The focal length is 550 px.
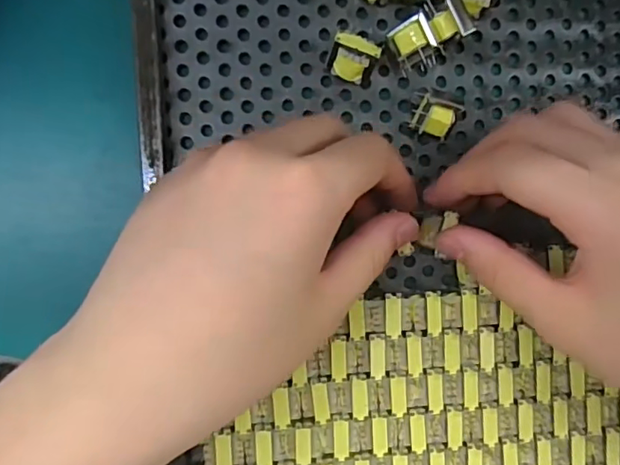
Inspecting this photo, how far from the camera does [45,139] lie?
0.236 m

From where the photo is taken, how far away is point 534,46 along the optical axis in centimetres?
24.6

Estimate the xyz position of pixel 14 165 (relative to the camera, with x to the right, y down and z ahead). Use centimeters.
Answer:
(-12.2, -2.8, 23.6)

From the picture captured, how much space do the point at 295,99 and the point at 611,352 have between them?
16.0 centimetres

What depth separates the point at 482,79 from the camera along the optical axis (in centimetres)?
24.6

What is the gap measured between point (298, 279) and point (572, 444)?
0.165 m

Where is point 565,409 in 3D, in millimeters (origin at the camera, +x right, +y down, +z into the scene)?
(116, 80, 241)

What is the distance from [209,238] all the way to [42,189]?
11.2 centimetres

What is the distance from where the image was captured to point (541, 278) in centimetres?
19.6

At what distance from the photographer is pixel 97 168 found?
9.31 inches

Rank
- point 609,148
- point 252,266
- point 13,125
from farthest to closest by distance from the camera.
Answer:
point 13,125, point 609,148, point 252,266

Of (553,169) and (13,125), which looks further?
(13,125)

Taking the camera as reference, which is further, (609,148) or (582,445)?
(582,445)

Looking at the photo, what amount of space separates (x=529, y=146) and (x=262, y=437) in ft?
0.520

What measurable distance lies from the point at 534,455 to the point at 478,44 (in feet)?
0.617

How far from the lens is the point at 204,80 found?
237 mm

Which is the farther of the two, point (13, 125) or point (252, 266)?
point (13, 125)

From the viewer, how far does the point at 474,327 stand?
23.5 cm

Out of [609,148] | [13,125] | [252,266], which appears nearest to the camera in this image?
[252,266]

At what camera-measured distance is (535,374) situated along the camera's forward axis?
238 mm

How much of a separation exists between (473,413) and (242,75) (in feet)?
0.587

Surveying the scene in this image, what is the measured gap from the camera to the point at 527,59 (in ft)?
0.809

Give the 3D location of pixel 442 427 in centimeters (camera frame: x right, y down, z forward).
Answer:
(5.8, 8.6, 23.7)
